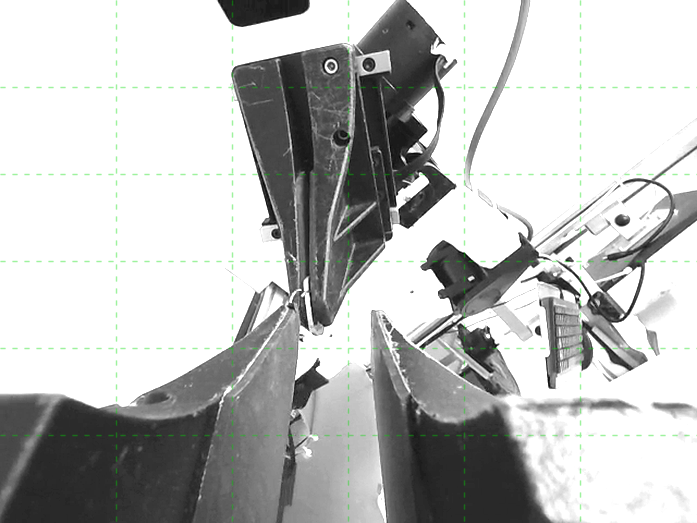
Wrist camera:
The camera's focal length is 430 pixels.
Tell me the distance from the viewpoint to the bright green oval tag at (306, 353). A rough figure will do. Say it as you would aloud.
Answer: Seventeen centimetres.
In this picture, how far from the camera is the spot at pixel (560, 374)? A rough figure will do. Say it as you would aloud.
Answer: Sixty-nine centimetres.
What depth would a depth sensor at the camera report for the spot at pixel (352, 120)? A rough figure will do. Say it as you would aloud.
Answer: Nineteen centimetres.
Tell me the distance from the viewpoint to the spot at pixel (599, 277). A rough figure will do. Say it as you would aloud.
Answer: Sixty-five centimetres.
